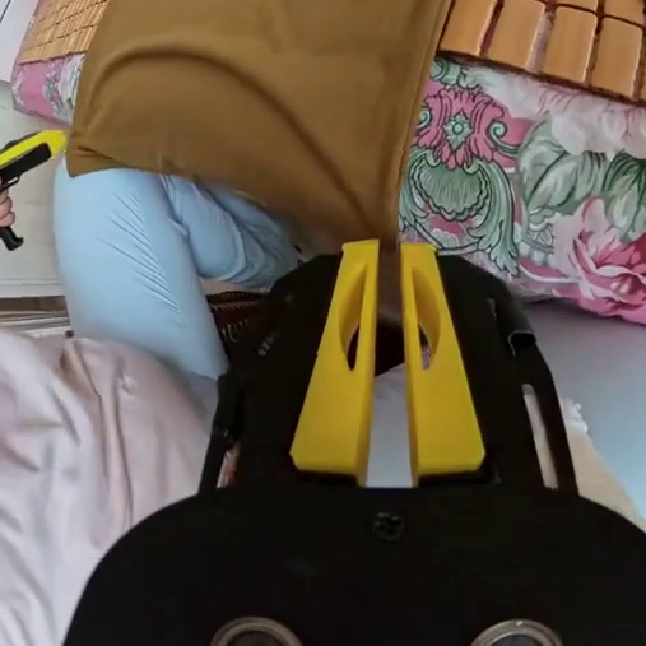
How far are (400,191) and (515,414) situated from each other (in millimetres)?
133

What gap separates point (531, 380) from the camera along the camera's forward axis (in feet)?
0.23

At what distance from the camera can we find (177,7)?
217 millimetres

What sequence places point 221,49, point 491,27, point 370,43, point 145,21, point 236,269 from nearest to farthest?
point 491,27, point 370,43, point 221,49, point 145,21, point 236,269

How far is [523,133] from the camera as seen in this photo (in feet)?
0.40

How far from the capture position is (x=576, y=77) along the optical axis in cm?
10.0

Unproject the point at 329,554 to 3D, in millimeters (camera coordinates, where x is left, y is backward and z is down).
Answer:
(0, -49, 35)

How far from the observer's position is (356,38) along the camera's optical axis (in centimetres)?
14.5

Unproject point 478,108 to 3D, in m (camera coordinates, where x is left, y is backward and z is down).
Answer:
(-0.068, -0.130, -0.095)

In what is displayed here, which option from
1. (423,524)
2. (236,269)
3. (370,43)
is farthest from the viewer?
(236,269)

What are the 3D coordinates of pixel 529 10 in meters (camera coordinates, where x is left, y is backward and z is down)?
(-0.090, -0.101, -0.139)

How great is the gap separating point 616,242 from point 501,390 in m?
0.11

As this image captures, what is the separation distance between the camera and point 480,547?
0.04 meters

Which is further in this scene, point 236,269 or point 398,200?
point 236,269

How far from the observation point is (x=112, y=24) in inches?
11.11

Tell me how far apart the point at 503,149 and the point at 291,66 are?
0.13m

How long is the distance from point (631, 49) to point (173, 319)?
470 mm

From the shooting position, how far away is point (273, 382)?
3.08 inches

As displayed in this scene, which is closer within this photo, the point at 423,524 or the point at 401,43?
the point at 423,524

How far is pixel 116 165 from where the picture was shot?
37.8 centimetres

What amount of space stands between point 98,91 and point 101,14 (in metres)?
0.14

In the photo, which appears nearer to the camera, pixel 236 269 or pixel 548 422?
pixel 548 422

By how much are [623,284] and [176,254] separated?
1.472 ft
